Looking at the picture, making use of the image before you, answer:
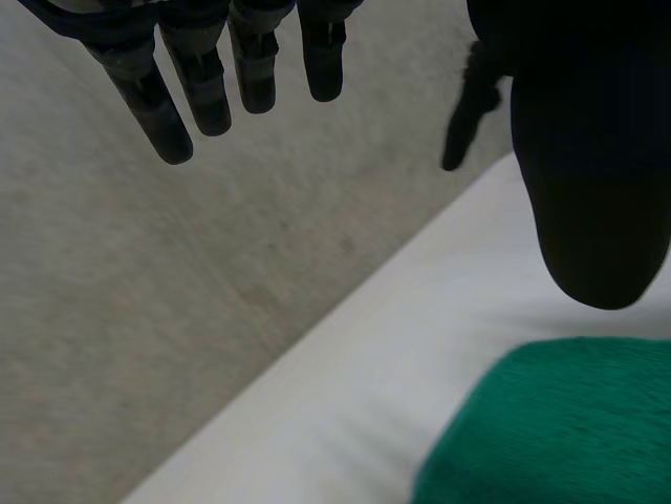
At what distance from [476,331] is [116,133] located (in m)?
0.547

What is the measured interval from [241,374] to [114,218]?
297 millimetres

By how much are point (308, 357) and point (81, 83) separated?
1.642 ft

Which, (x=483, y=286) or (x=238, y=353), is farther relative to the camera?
(x=238, y=353)

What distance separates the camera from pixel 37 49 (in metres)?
0.548

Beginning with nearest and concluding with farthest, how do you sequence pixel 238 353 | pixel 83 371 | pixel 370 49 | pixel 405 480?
pixel 405 480
pixel 83 371
pixel 238 353
pixel 370 49

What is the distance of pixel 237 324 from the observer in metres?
0.645

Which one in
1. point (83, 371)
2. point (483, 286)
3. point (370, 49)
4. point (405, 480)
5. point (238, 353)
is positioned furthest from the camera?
point (370, 49)

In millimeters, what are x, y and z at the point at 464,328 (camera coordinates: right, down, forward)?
(129, 73, 413)

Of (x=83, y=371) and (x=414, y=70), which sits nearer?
(x=83, y=371)

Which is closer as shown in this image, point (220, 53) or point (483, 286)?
point (483, 286)

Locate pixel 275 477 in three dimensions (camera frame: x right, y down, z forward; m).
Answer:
(-0.058, 0.211, 0.390)

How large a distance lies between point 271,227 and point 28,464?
452 millimetres

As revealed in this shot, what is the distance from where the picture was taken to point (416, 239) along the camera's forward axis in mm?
764

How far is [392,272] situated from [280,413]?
0.991 feet

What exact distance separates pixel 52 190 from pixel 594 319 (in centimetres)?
64.1

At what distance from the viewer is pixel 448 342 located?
1.335ft

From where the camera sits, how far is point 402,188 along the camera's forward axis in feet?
2.590

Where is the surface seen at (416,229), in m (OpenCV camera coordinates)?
(0.155, -0.051, 0.799)

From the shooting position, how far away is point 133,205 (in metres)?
0.590

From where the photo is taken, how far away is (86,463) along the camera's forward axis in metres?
0.550

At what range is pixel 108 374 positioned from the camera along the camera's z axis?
56.6 cm

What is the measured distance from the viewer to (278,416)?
495 mm
